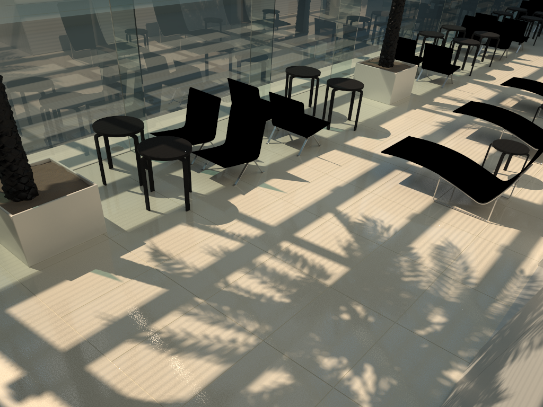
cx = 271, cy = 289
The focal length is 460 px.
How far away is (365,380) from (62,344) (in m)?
2.79

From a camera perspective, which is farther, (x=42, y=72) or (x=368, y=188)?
(x=368, y=188)

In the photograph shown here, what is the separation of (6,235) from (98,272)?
42.4 inches

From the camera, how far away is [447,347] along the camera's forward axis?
14.9 ft

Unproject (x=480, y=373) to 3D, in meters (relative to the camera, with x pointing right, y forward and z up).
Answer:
(1.52, 3.36, -0.61)

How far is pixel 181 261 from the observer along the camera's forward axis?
17.5 ft

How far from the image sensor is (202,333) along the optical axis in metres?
4.49

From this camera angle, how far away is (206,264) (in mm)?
5315

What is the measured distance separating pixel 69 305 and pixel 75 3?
397 cm

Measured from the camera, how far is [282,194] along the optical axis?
21.9ft

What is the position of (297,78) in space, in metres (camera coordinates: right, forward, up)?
(0.56, 9.93, 4.53)

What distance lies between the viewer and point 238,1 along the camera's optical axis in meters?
7.78

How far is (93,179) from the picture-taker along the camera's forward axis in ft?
21.9

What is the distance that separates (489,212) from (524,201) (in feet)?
2.60

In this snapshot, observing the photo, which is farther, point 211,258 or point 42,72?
point 42,72

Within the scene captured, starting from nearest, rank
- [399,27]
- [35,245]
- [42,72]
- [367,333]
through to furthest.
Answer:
1. [367,333]
2. [35,245]
3. [42,72]
4. [399,27]

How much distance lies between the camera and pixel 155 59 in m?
7.07

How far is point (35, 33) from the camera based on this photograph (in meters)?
5.63

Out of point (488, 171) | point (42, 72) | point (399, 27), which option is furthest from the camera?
point (399, 27)

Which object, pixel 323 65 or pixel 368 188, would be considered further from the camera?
pixel 323 65

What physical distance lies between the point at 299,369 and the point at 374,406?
28.7 inches

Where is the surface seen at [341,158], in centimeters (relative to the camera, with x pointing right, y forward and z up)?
(118, 777, 221)

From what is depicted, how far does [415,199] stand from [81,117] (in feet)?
16.3
